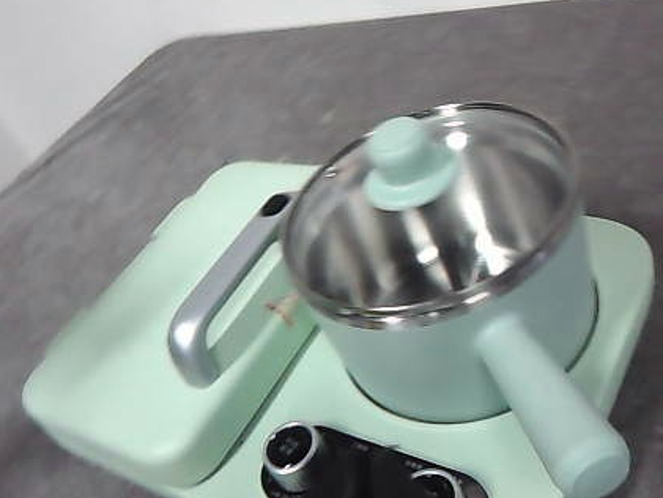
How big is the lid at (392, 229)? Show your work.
Real size ≈ 15.0 cm
Opposite edges: (293, 276), (567, 149)
Size in the image = √((567 − 293)² + (276 − 149)²) = 302 px
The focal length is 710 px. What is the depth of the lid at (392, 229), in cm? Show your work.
Distance from the camera = focal length × real size / size in the image = 710 × 15.0 / 302 = 35.3 cm
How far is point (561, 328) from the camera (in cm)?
34.7
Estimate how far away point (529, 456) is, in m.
0.345
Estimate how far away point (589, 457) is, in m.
0.260
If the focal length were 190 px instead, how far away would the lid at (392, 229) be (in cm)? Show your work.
Distance from the camera = focal length × real size / size in the image = 190 × 15.0 / 302 = 9.4 cm
